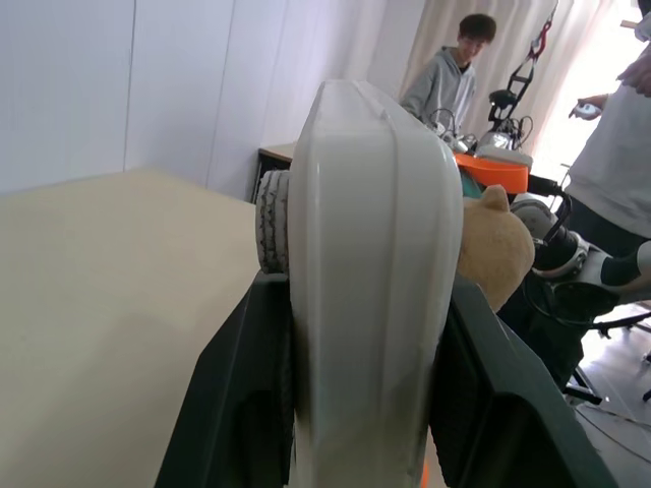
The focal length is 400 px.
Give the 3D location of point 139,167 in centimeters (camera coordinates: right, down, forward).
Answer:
(-38.6, -16.4, 83.3)

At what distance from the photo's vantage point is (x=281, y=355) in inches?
2.39

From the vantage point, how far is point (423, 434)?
0.074 meters

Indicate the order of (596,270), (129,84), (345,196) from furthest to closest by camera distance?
(129,84), (596,270), (345,196)

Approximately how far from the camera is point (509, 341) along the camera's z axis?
63 mm

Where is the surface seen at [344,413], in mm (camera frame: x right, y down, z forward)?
(3, 29, 70)

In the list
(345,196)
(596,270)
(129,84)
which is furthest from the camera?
(129,84)

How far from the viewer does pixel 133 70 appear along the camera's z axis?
734mm

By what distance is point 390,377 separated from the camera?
0.067m

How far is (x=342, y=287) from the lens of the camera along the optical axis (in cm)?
6.2

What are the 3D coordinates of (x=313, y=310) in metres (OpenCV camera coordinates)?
(-0.002, 0.010, 0.063)

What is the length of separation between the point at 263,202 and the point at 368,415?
1.73 inches

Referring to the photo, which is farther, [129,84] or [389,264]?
[129,84]

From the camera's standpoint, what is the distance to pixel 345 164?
6.1 cm

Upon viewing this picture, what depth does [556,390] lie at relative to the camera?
0.191 ft

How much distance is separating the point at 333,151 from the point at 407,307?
2.7cm

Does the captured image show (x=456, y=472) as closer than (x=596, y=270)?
Yes

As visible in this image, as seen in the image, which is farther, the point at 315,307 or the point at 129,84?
the point at 129,84

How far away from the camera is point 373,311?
0.063 meters

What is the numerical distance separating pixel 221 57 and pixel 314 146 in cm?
99.2

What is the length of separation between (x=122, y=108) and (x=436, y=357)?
2.724 feet

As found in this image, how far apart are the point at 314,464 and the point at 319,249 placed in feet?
0.142
